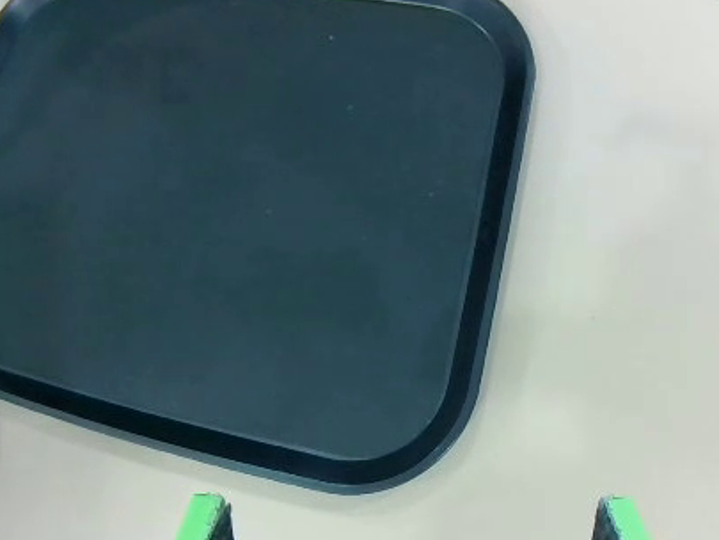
depth at point (41, 95) = 14 in
depth at point (563, 219) = 12 in
depth at point (439, 443) = 11 in
depth at point (641, 100) = 12 in
depth at point (680, 471) = 11 in
depth at point (34, 494) = 12 in
Euclidean distance point (641, 100) to point (34, 494) = 15 in
point (368, 162) camera depth = 13 in
